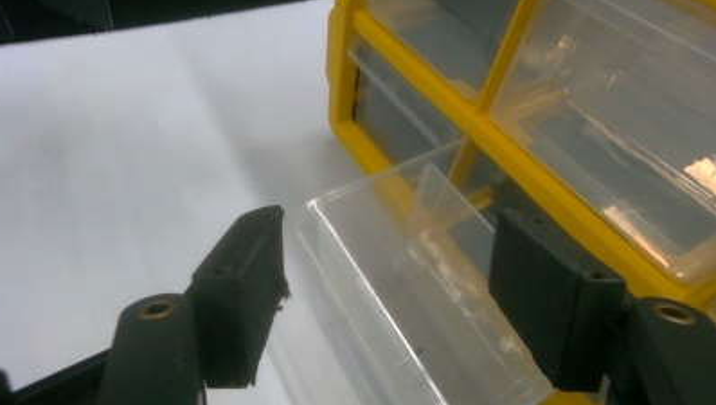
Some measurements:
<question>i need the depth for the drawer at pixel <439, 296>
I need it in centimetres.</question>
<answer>26.9</answer>
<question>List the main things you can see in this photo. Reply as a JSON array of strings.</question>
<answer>["black gripper fingers", "yellow frame", "clear plastic drawers", "white surface"]</answer>
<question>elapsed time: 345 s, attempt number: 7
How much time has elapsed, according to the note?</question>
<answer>345 seconds</answer>
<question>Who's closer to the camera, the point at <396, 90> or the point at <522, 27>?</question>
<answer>point at <522, 27></answer>
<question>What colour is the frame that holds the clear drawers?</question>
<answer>Yellow</answer>
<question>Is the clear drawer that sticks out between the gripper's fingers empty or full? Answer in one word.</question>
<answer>Empty</answer>
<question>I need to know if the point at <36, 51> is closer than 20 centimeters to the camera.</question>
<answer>No</answer>
